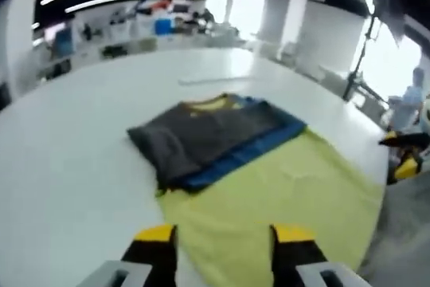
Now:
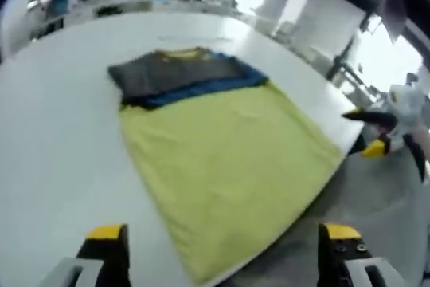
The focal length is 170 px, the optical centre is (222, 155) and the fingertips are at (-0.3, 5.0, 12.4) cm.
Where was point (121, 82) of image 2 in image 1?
[151, 155]
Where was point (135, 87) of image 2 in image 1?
[172, 162]
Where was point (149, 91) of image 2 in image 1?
[190, 167]
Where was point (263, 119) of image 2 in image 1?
[313, 177]
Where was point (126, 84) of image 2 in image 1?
[158, 158]
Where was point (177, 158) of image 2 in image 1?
[239, 251]
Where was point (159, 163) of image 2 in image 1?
[223, 262]
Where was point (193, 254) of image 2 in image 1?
out of view
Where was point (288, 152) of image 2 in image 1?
[342, 211]
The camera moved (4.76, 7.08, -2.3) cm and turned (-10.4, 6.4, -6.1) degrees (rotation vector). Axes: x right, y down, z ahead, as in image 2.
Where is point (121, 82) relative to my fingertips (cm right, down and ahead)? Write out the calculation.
Match in image 1: (151, 155)
Lens distortion: too large to triangulate
Depth ≈ 23.5 cm
Right of the camera ≈ -17.3 cm
Down from the camera ≈ -12.5 cm
Offset = (right, down, depth) − fingertips = (-17.3, -12.5, 23.5) − (-0.3, 5.0, 12.4) = (-17.0, -17.5, 11.1) cm
Would closing now pinch that exact spot? no
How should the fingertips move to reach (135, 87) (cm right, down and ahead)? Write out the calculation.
Match in image 1: (172, 162)
Lens distortion: too large to triangulate
Depth ≈ 23.2 cm
Right of the camera ≈ -13.9 cm
Down from the camera ≈ -10.9 cm
Offset = (right, down, depth) − fingertips = (-13.9, -10.9, 23.2) − (-0.3, 5.0, 12.4) = (-13.6, -15.9, 10.8) cm
Would closing now pinch that exact spot? no
